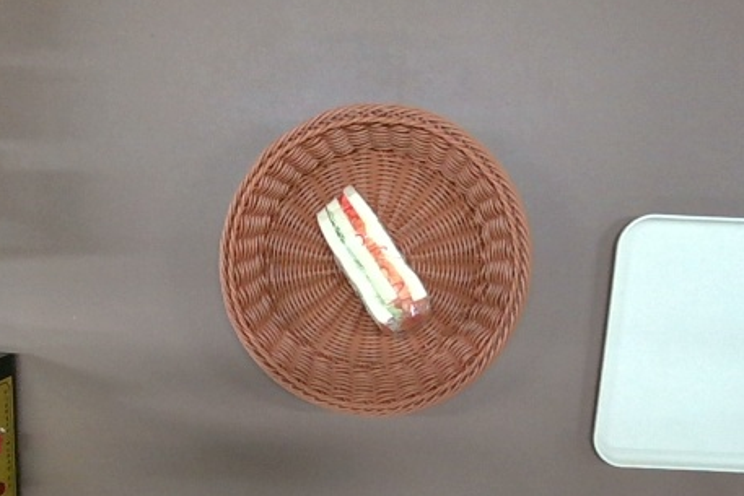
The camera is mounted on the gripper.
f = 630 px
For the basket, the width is 29.3 centimeters.
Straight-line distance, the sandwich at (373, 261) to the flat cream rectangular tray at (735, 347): 40.0 centimeters.
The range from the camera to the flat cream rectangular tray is 64.9 centimeters.
